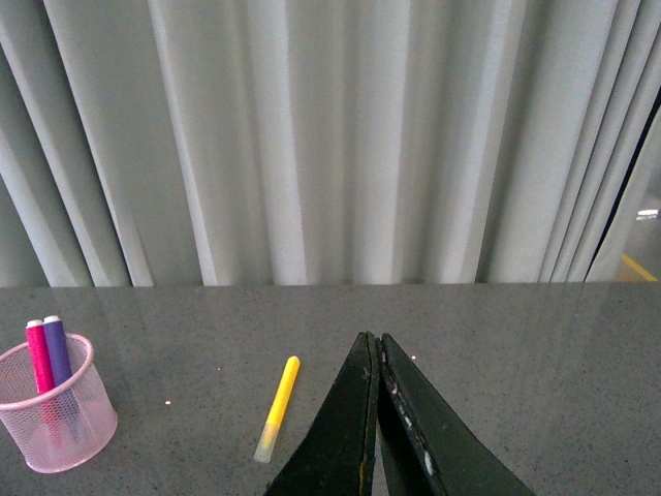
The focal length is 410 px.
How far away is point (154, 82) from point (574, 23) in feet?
1.721

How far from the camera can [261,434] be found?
0.412m

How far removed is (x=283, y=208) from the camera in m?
0.613

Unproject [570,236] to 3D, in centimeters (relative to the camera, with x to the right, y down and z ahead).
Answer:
(35.9, -2.6, 61.2)

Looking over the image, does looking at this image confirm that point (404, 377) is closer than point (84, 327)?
Yes

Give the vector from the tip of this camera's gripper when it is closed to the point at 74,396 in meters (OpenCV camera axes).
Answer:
(-0.233, 0.103, 0.257)

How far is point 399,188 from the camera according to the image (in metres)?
0.574

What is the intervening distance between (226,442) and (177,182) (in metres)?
0.404

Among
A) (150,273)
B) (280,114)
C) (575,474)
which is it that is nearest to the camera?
(575,474)

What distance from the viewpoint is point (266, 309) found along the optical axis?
0.609 m

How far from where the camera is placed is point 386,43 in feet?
1.622

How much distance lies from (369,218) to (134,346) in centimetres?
37.4

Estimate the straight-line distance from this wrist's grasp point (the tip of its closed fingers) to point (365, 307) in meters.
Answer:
0.513

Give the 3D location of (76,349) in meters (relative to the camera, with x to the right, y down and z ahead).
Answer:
(-0.250, 0.095, 0.401)

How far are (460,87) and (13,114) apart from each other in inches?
22.67

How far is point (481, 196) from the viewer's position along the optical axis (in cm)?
58.2

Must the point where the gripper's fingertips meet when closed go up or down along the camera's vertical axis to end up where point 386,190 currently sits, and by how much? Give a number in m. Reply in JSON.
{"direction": "up", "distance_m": 0.111}

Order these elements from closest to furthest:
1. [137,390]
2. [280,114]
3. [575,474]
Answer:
[575,474], [137,390], [280,114]

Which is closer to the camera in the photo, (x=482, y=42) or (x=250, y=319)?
(x=482, y=42)

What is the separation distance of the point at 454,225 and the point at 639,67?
285mm

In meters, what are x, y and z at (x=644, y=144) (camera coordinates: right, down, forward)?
(0.405, -0.141, 0.526)

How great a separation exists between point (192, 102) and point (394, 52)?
260 mm

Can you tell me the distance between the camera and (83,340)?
1.287ft

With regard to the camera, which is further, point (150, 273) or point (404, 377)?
point (150, 273)

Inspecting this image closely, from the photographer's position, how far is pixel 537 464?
37.8 centimetres

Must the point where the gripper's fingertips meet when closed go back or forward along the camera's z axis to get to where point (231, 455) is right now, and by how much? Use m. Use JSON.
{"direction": "forward", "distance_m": 0.293}

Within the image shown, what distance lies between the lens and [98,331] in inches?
22.58
